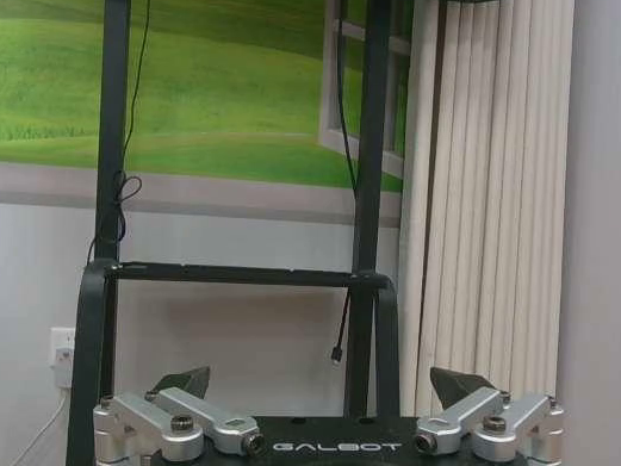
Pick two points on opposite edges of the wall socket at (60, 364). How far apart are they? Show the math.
True size ≈ 12.3 cm
Edge pixels: (59, 387), (63, 328)
Apparent size = √((63 − 59)² + (387 − 328)²) = 59 px
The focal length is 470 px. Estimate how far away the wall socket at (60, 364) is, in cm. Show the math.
Depth = focal length × true size / apparent size = 470 × 12.3 / 59 = 98.0 cm
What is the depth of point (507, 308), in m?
1.014
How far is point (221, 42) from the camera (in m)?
1.006
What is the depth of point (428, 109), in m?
0.977
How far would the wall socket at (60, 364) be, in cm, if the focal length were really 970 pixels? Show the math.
Depth = focal length × true size / apparent size = 970 × 12.3 / 59 = 202.2 cm
